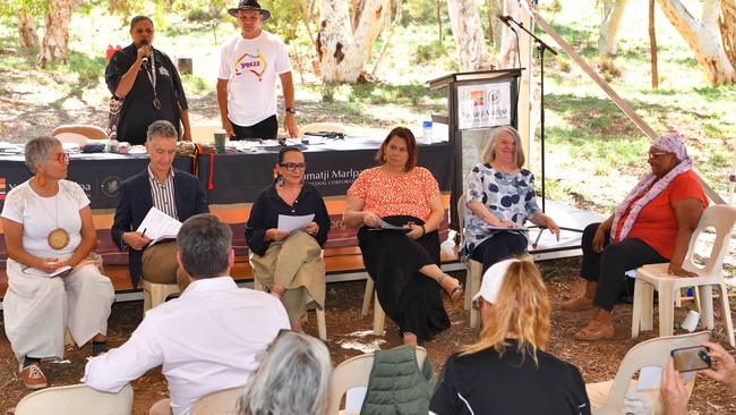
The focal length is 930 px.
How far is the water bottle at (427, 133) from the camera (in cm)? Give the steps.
Opposite edges: (427, 119), (427, 143)
Real size ≈ 16.6 cm
Size in the image = 143 − 119 = 24 px
Depth = focal length × real size / size in the image = 930 × 16.6 / 24 = 643.3 cm
